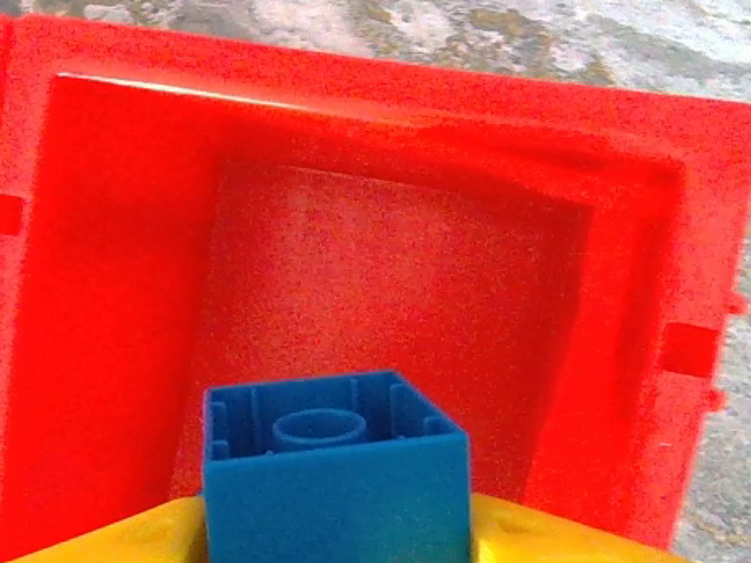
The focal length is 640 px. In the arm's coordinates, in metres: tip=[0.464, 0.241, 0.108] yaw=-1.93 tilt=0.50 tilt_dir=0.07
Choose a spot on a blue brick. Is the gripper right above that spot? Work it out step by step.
Blue brick: pixel (338, 519)
Spot straight below the gripper: (335, 529)
Gap right in the picture ≈ 0.004 m
Gap up in the picture ≈ 0.008 m
Picture right, in the arm's axes = (cos(yaw), sin(yaw)) = (cos(-1.93), sin(-1.93)) = (-0.352, -0.936)
Picture up, in the arm's axes = (-sin(yaw), cos(yaw)) = (0.936, -0.352)
Move = gap right · picture right + gap up · picture up = 0.004 · (-0.352, -0.936) + 0.008 · (0.936, -0.352) = (0.006, -0.007) m
Target = tip + move = (0.464, 0.241) + (0.006, -0.007) = (0.470, 0.234) m
Length of the move = √(0.006² + (-0.007)²) = 0.009 m
Lined up (within 0.02 m)? 0.009 < 0.02, so yes
